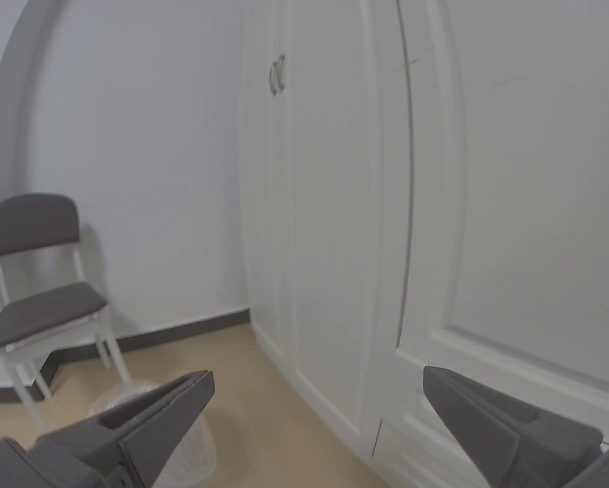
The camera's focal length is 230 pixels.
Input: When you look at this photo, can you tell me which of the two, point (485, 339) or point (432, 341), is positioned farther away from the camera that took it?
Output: I think point (432, 341).
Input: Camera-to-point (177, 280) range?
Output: I'd say 40.8 inches.
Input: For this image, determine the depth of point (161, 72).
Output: Roughly 32.9 inches from the viewpoint.
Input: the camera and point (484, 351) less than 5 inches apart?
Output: nope
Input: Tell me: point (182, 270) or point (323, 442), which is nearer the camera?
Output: Point (323, 442) sits closer.
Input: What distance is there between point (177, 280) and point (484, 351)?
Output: About 46.7 inches, straight-line.
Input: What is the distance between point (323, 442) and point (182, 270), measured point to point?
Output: About 37.5 inches apart.
